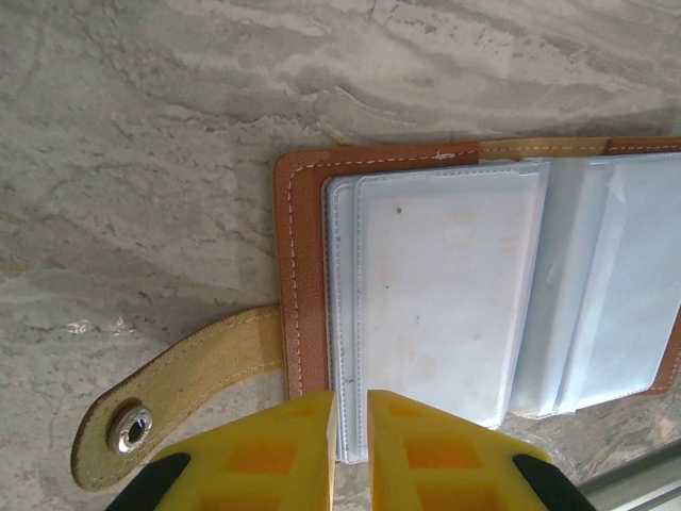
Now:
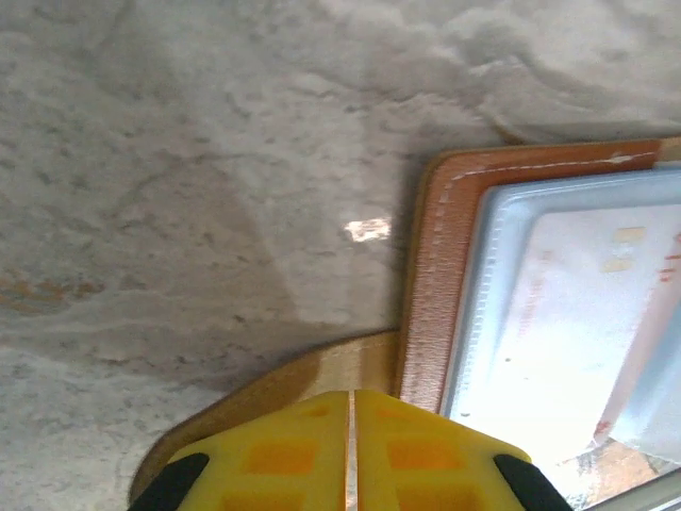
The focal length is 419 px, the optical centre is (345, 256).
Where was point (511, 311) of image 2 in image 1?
[367, 283]
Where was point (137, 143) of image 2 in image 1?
[49, 157]
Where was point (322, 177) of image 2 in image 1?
[196, 180]
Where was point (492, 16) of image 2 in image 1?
[311, 59]
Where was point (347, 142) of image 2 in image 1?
[211, 153]
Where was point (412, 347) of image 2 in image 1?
[291, 318]
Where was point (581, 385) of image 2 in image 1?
[461, 359]
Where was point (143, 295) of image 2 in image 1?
[62, 273]
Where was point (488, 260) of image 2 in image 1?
[335, 237]
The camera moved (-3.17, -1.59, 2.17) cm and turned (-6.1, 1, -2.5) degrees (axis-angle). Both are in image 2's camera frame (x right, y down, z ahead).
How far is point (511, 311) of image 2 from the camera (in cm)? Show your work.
In image 1: (367, 283)
Lens distortion: small
Corrected for the turn = (367, 283) rotated by (6.1, -1, 2.5) degrees = (359, 239)
Disparity in x = 359 − 511 = -152 px
Pixels from centre = 359 − 345 = 14 px
Depth = (focal length × move right − pixels from centre × move ahead) / disparity = (419 × (-3.17) − 14 × 2.17) / (-152) = (-1328.23 − 30.38) / (-152) = -1358.61 / (-152) = 8.9 cm
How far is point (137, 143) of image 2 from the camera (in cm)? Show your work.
In image 1: (49, 157)
Lens distortion: small
Corrected for the turn = (49, 157) rotated by (6.1, -1, 2.5) degrees = (33, 93)
Disparity in x = 33 − 137 = -104 px
Pixels from centre = 33 − 345 = -312 px
Depth = (focal length × move right − pixels from centre × move ahead) / disparity = (419 × (-3.17) − (-312) × 2.17) / (-104) = (-1328.23 − (-677.04)) / (-104) = -651.19 / (-104) = 6.3 cm
